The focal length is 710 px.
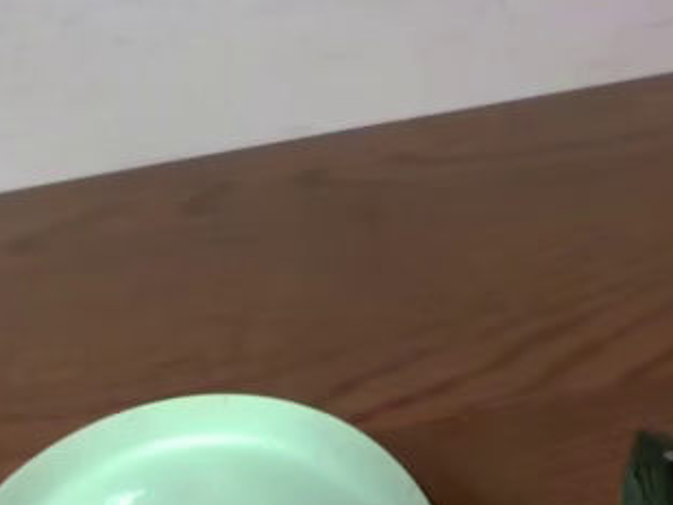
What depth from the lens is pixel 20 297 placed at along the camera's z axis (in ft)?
1.464

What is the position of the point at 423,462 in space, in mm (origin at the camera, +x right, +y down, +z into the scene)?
(37, 91, 312)

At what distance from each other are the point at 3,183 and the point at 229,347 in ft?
1.044

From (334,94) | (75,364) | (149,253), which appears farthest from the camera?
(334,94)

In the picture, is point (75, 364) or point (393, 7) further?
point (393, 7)

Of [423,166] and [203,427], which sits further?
[423,166]

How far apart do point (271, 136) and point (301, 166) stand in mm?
57

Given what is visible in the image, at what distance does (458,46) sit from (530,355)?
338 millimetres

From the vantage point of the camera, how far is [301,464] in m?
0.301

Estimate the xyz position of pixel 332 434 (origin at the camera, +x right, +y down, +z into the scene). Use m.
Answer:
(-0.003, 0.076, 0.298)

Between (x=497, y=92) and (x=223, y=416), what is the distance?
1.450 feet

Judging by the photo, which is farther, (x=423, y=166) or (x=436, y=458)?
(x=423, y=166)

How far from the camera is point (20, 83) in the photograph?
543 millimetres

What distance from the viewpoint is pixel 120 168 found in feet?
1.969

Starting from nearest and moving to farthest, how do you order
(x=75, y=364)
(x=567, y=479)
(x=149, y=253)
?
(x=567, y=479) < (x=75, y=364) < (x=149, y=253)

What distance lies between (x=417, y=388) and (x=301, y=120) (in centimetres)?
32.9

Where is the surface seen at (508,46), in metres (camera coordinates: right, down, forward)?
(0.146, -0.178, 0.628)

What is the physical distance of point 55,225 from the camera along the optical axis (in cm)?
52.6

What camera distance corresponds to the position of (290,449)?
305 millimetres

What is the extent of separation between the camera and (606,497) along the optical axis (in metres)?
0.293

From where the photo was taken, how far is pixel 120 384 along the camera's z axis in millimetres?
369

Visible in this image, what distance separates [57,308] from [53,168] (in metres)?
0.197

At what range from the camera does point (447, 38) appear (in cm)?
61.1
